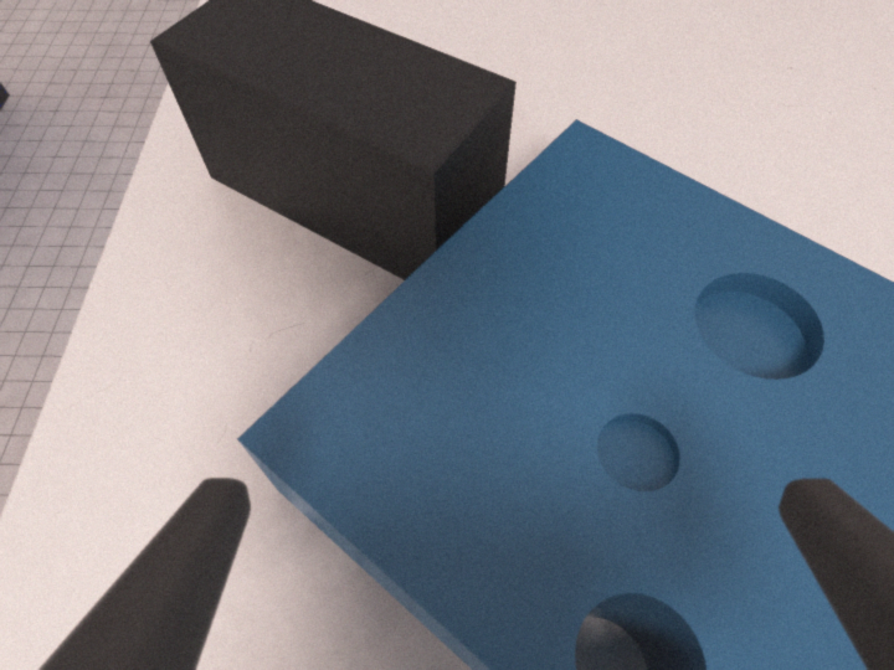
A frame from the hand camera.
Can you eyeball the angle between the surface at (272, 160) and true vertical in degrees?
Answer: 0 deg
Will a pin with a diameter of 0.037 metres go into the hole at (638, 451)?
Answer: no
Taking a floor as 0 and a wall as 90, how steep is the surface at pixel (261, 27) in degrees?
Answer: 0 deg
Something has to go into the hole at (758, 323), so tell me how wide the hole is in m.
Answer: 0.035 metres
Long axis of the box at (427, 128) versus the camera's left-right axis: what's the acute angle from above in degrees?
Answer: 33 deg
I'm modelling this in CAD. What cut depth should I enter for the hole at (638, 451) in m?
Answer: 0.004 metres
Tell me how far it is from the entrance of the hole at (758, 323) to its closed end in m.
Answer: 0.009 metres
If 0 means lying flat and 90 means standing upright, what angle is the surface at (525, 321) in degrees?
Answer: 0 deg
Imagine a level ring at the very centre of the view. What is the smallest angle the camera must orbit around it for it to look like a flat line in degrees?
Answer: 59 deg
